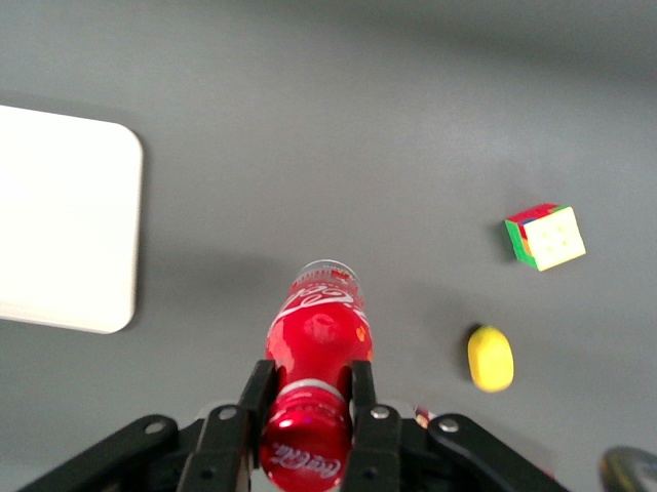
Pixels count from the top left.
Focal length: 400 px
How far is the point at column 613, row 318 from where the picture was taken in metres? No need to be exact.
about 0.49 m
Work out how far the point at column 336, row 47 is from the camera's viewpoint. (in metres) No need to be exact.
about 0.44 m
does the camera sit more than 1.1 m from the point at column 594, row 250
no
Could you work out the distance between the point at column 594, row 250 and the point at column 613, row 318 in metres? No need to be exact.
about 0.09 m
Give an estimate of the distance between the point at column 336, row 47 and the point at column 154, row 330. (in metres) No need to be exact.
about 0.41 m
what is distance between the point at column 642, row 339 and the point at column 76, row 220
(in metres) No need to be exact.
about 0.71 m
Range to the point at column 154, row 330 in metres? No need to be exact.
about 0.50 m
